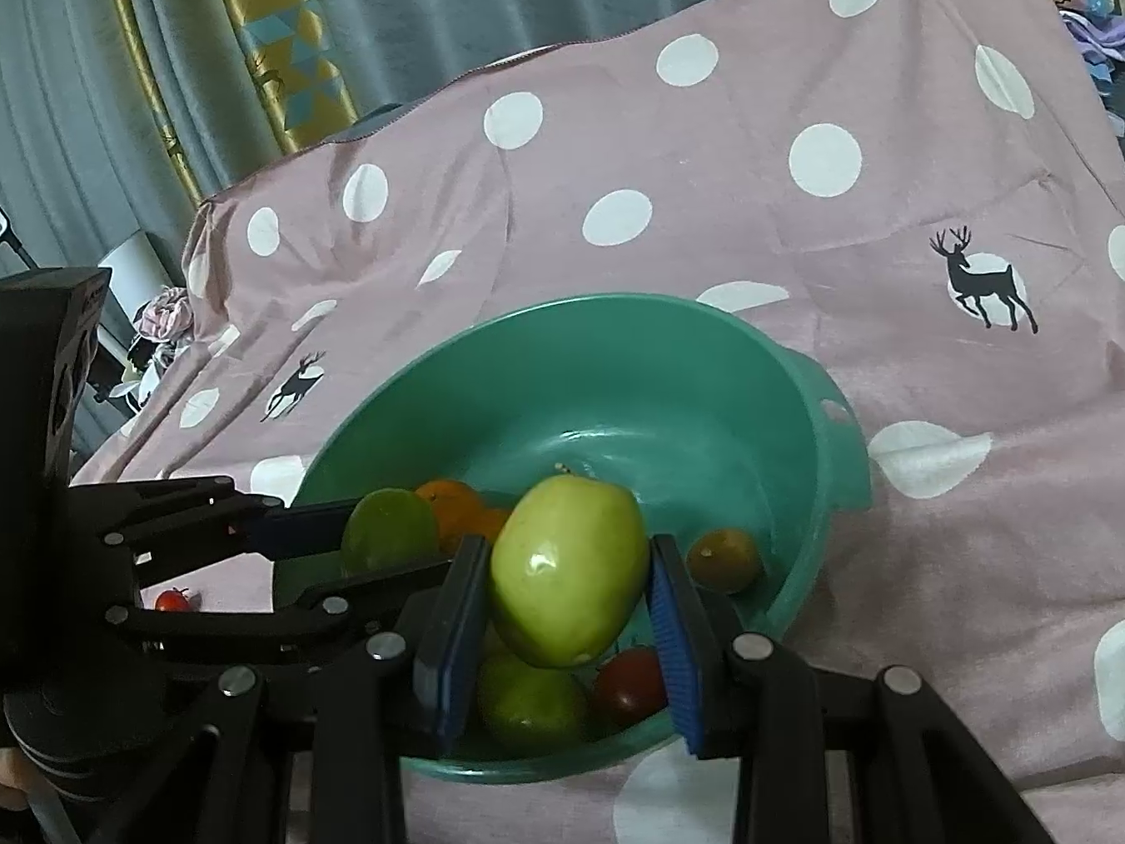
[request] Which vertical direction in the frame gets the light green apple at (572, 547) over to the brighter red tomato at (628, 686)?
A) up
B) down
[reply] B) down
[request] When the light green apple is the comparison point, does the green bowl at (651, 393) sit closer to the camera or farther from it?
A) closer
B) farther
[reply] B) farther
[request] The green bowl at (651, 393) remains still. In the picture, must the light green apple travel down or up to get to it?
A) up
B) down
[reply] A) up
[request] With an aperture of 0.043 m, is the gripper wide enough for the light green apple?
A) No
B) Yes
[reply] B) Yes
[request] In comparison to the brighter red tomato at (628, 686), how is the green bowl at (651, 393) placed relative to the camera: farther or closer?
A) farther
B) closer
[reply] A) farther
